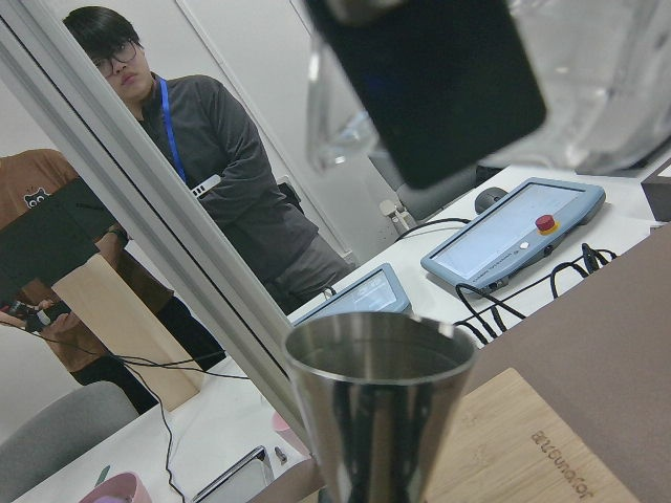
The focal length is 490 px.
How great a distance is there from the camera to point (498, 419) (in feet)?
1.399

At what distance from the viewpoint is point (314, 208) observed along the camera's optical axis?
7.946ft

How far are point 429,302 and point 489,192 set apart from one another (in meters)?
0.330

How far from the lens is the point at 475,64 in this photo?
9.3cm

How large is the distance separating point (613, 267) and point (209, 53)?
2.055 m

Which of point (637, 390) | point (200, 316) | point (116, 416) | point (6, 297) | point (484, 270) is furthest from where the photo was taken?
point (116, 416)

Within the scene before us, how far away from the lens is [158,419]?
1.165 m

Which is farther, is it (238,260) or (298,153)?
(298,153)

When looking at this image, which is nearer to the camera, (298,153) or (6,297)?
(6,297)

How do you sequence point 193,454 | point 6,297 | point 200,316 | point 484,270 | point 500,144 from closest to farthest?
point 500,144
point 200,316
point 484,270
point 193,454
point 6,297

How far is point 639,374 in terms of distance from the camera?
1.326 ft

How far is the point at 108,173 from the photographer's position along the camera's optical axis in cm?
41.0

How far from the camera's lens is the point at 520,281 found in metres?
0.785

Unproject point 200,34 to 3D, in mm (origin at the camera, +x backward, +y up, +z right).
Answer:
(-2130, 965, -591)

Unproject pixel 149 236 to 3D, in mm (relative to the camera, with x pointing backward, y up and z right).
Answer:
(-431, 16, -165)

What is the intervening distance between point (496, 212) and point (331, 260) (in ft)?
2.125

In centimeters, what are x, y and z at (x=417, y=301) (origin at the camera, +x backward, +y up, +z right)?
(-92.8, -8.9, 15.5)

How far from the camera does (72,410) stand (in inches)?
50.16

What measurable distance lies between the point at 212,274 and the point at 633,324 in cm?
39.2

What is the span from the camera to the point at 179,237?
434 millimetres

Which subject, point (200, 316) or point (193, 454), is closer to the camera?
point (200, 316)

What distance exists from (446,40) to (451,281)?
31.15 inches

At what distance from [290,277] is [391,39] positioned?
4.533 ft
